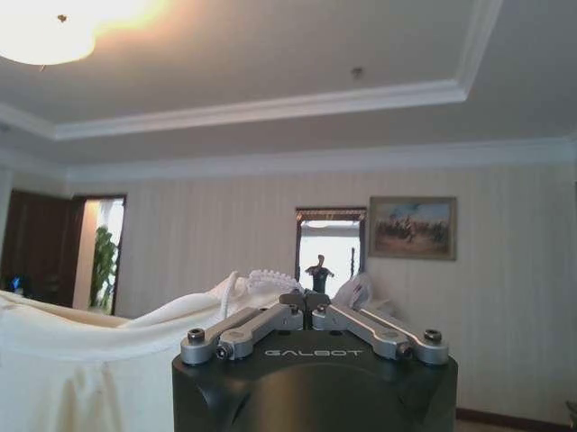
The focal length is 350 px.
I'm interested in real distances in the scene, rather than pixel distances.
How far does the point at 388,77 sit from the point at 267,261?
2209mm

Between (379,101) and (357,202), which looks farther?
(357,202)

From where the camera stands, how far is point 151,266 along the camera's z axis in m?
4.338

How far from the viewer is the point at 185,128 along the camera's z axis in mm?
3250

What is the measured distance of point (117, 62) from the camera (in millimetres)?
2426

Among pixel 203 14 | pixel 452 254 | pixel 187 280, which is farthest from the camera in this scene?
pixel 187 280

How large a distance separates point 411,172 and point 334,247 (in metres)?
1.063

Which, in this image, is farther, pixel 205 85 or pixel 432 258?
pixel 432 258

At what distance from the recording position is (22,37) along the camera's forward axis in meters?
1.568

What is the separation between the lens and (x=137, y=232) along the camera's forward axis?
447.3 cm

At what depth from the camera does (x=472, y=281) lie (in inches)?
125.61

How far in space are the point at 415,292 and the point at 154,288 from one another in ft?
9.748

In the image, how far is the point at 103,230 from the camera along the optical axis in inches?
187.40

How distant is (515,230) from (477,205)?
0.379m

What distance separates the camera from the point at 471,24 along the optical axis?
190.6 centimetres

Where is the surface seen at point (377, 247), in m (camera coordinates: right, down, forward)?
(0.920, 0.293, 3.502)

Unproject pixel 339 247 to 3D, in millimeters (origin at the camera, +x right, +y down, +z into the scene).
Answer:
(559, 292, 3601)

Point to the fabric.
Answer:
[73, 352]
